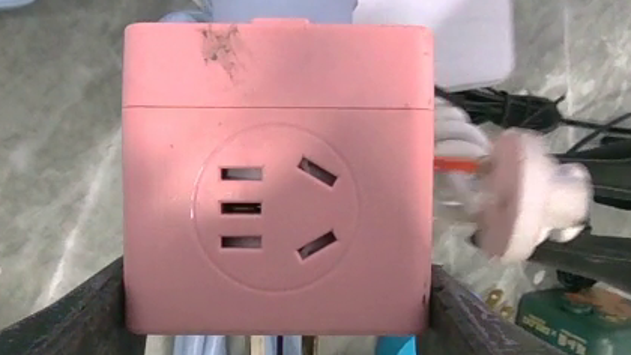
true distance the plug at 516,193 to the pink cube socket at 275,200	0.053 meters.
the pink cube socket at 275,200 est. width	0.057 meters.
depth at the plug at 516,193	0.137 meters.
